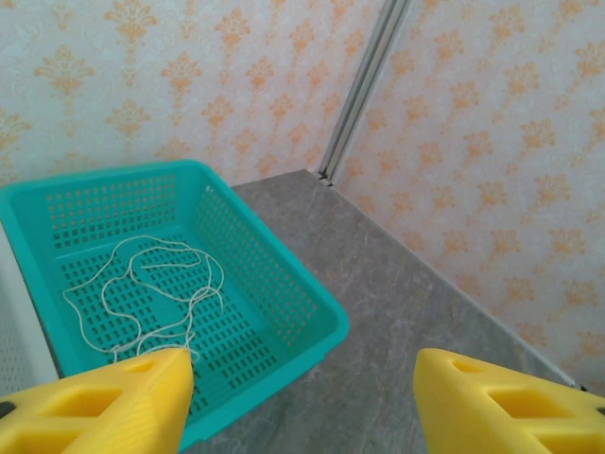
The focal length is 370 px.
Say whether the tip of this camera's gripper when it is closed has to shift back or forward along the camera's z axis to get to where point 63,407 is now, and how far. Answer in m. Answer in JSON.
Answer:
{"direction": "back", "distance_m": 0.025}

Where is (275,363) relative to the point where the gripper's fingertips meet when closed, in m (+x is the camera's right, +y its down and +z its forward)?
(-0.029, 0.134, 0.367)

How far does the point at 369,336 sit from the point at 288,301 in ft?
0.514

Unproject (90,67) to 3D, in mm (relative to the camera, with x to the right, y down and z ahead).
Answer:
(-237, -183, 421)

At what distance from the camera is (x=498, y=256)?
0.707 meters

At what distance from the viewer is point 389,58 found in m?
0.747

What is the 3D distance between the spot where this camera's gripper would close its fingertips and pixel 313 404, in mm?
387

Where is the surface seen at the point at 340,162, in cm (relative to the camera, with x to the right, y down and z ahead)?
(10.3, -15.8, 89.3)

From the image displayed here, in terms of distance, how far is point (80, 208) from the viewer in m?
0.474

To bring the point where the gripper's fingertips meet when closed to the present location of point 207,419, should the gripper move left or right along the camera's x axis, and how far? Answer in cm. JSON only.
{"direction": "left", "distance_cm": 7.2}

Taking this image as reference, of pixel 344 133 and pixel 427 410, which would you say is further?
pixel 344 133

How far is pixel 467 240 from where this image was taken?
0.741 meters

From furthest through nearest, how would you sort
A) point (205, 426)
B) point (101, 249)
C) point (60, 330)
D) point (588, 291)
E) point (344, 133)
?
point (344, 133)
point (588, 291)
point (101, 249)
point (60, 330)
point (205, 426)

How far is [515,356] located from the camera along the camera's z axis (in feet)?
1.992

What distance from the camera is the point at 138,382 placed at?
73 mm

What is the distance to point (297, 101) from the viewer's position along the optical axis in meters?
0.705

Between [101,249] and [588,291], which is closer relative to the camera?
[101,249]

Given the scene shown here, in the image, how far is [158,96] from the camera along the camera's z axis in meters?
0.503

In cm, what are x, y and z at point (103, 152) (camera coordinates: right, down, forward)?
(-26.2, -10.1, 49.7)

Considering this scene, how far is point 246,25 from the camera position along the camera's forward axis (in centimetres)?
52.5

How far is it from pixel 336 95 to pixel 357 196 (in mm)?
244

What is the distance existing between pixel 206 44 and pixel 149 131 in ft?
0.472

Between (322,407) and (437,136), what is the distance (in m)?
0.544

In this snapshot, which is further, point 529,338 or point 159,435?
point 529,338

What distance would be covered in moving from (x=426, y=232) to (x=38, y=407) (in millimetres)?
801

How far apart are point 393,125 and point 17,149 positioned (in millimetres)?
650

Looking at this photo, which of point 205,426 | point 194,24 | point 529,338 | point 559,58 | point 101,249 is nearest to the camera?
point 205,426
